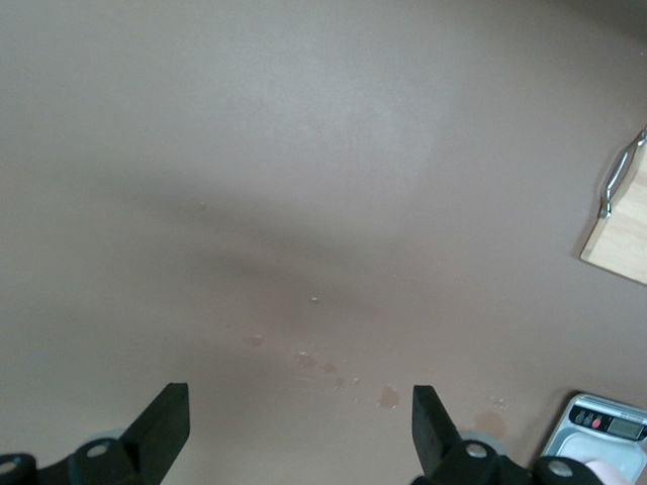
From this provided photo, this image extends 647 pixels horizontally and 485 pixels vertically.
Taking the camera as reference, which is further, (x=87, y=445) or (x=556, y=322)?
(x=556, y=322)

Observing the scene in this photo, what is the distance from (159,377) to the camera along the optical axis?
51.8 centimetres

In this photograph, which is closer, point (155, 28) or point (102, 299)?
point (155, 28)

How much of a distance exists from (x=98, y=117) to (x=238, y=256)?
220mm

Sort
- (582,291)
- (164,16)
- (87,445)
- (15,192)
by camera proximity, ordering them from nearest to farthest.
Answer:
(87,445) < (164,16) < (15,192) < (582,291)

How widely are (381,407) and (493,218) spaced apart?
0.30m

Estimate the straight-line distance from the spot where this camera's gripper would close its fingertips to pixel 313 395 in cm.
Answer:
40.6

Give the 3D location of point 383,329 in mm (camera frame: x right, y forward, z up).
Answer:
(77, 528, -112)

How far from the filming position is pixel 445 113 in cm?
46.5

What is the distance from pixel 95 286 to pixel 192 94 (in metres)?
0.26

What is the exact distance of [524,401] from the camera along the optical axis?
22.65 inches

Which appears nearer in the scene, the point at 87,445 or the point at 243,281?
the point at 87,445

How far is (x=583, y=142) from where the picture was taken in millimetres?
487

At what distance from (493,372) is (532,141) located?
0.32 meters

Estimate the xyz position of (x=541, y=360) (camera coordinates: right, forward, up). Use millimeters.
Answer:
(310, 561, -163)

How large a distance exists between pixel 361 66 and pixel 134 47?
0.25m

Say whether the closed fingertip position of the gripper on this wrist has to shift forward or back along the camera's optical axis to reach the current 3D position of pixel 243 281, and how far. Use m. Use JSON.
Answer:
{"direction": "forward", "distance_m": 0.332}

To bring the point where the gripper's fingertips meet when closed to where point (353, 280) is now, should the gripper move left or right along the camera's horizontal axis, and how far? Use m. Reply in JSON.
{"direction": "right", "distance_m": 0.045}

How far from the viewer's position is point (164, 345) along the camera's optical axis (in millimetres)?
508

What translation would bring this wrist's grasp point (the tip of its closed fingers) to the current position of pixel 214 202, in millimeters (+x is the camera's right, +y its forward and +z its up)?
(-124, 305, 115)

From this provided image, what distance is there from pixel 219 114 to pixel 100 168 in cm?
15.2

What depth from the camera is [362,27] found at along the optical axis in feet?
1.43

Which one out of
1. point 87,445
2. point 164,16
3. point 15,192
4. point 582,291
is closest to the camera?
point 87,445

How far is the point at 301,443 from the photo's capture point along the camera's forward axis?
56.1 centimetres

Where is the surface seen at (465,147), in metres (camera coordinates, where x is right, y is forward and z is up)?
(0.170, 0.477, 0.122)

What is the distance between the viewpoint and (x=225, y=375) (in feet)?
1.72

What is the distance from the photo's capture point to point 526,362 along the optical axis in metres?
0.56
